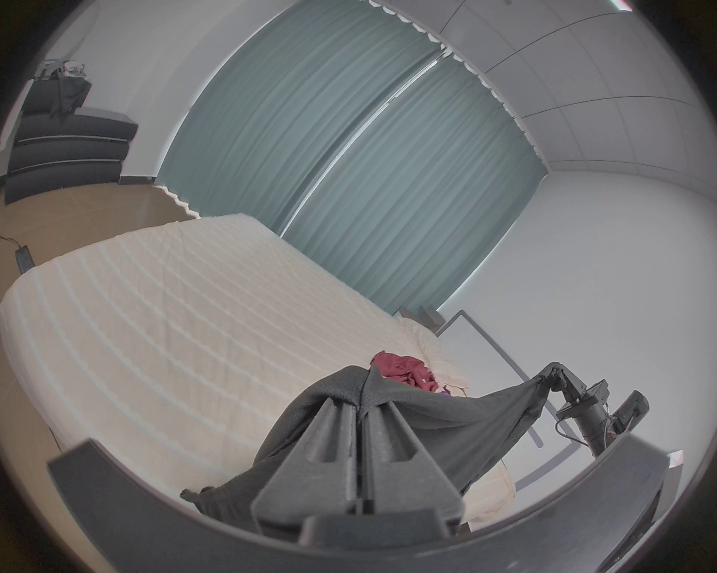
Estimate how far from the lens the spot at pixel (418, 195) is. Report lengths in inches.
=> 63.3 inches
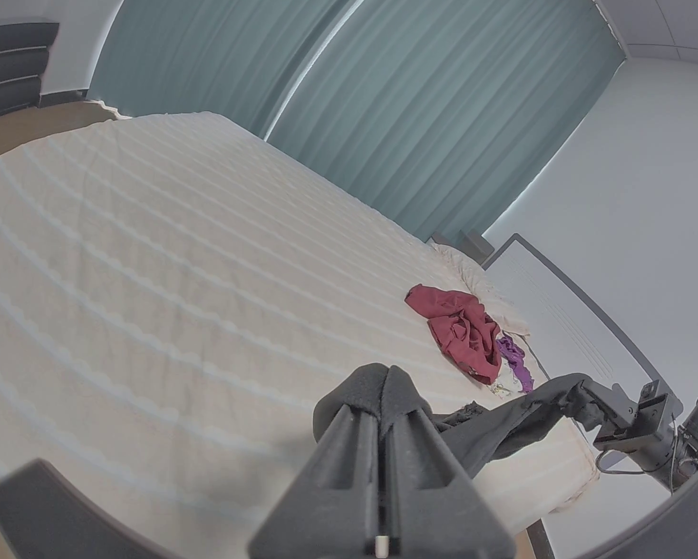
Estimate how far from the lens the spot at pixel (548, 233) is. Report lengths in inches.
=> 50.7 inches
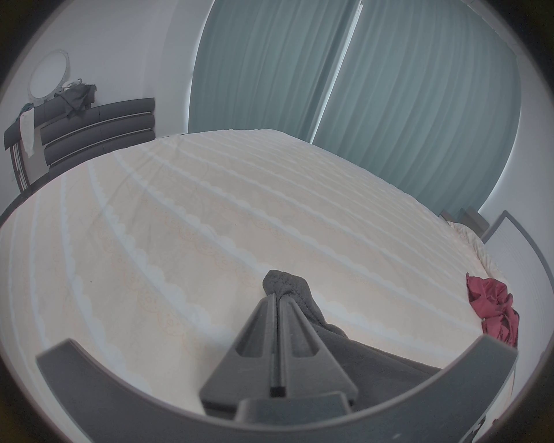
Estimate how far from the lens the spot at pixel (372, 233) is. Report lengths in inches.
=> 10.6 inches
